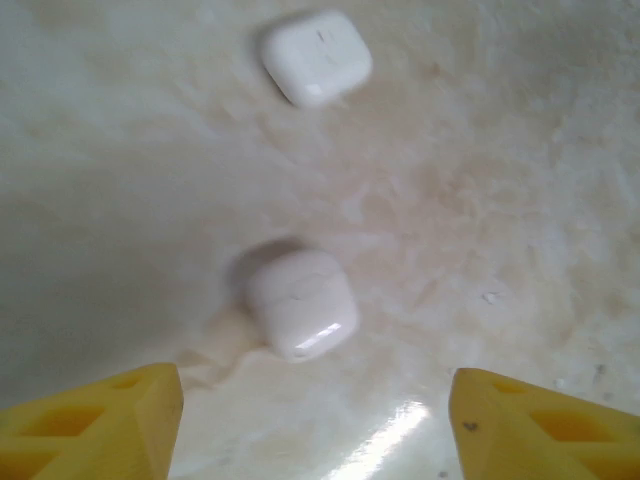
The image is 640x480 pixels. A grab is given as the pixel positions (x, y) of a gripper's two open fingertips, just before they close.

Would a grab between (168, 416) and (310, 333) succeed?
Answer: No

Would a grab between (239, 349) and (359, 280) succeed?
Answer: Yes

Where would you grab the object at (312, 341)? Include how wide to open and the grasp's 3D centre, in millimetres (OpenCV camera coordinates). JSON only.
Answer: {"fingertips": [[234, 330], [356, 281]], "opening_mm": 65, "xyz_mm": [-6, 28, 184]}

